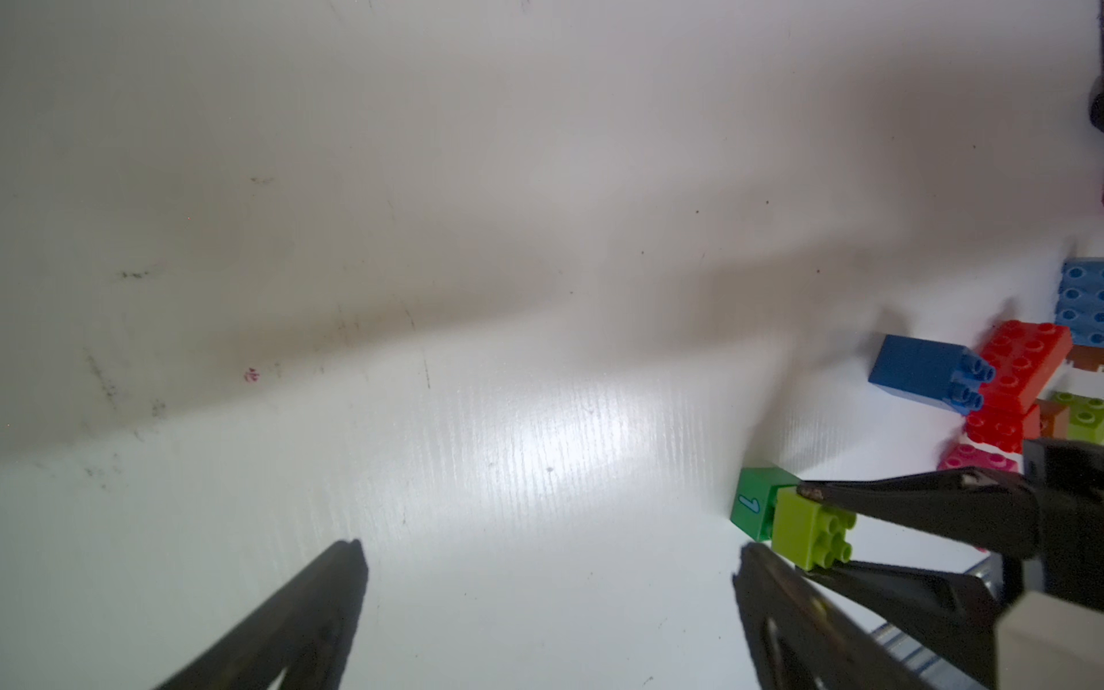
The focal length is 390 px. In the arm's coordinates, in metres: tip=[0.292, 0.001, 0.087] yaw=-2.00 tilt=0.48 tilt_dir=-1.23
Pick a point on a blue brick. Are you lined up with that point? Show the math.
Blue brick: pixel (920, 372)
Where the gripper would land: (487, 442)
Offset right in the picture ≈ 0.254 m
Offset up in the picture ≈ 0.014 m
Picture right, in the arm's axes = (cos(yaw), sin(yaw)) = (cos(-2.00), sin(-2.00)) = (-0.416, -0.909)
Picture up, in the arm's axes = (-sin(yaw), cos(yaw)) = (0.909, -0.416)
Move = offset right × picture right + offset up × picture up = 0.254 × (-0.416, -0.909) + 0.014 × (0.909, -0.416) = (-0.093, -0.237) m
Target = tip + move = (0.292, 0.001) + (-0.093, -0.237) = (0.199, -0.236) m
Distance to move = √((-0.093)² + (-0.237)²) = 0.255 m
Lined up (within 0.02 m)? 0.255 ≥ 0.02, so no
